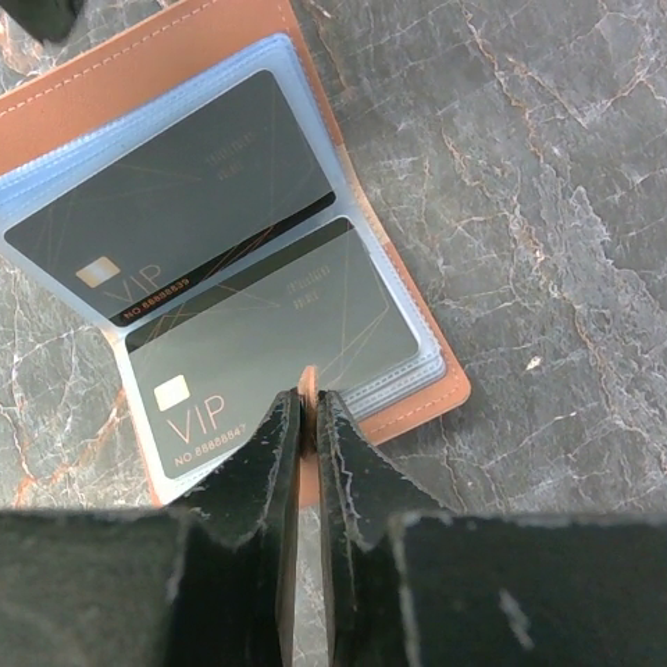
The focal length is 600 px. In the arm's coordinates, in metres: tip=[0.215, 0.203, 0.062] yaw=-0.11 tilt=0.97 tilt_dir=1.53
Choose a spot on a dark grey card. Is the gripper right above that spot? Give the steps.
Dark grey card: at (213, 188)
Spot straight below the gripper: (326, 396)
Error right in the picture ≈ -0.030 m
Error up in the picture ≈ 0.061 m
Picture right, in the arm's axes = (cos(yaw), sin(yaw)) = (cos(-0.11), sin(-0.11)) = (0.994, -0.110)
Picture up, in the arm's axes = (-sin(yaw), cos(yaw)) = (0.110, 0.994)
Move = error right * picture right + error up * picture up = -0.030 * (0.994, -0.110) + 0.061 * (0.110, 0.994) = (-0.023, 0.064) m
Goal = tip + move = (0.215, 0.203) + (-0.023, 0.064) = (0.192, 0.267) m
Length of the move = sqrt((-0.023)^2 + 0.064^2) = 0.068 m
Lined up (within 0.02 m)? 0.068 >= 0.02, so no
